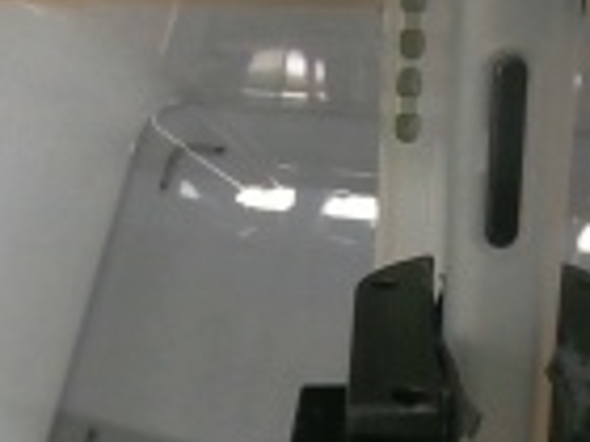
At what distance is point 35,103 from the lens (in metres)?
0.31

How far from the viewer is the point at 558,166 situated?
7.8 centimetres

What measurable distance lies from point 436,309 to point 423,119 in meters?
0.09

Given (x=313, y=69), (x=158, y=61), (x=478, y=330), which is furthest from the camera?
(x=158, y=61)

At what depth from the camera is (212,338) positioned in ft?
1.05

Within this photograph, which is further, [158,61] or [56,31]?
[158,61]

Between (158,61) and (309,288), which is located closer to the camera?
(309,288)

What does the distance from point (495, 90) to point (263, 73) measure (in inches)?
10.86

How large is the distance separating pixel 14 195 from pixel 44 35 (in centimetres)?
5.3

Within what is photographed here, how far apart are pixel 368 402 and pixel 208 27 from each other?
30.4 cm

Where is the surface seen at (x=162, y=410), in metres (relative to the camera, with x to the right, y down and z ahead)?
(-0.045, 0.066, 0.319)

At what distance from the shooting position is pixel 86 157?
1.124ft

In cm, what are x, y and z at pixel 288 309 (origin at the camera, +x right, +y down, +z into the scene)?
(-0.1, 3.0, 31.1)

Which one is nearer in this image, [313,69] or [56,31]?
[56,31]

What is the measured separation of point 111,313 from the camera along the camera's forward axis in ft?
1.12

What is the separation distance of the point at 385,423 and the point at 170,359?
0.26 meters

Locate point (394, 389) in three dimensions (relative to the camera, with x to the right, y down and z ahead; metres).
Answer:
(0.009, 0.015, 0.079)

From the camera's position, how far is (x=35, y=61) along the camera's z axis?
0.31 meters

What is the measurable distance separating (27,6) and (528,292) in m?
0.25

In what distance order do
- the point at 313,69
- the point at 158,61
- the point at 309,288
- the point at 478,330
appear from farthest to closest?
the point at 158,61 > the point at 313,69 > the point at 309,288 > the point at 478,330

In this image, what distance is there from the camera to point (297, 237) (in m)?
0.32

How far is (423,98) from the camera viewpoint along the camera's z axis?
0.18 meters

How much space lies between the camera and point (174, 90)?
36.3cm
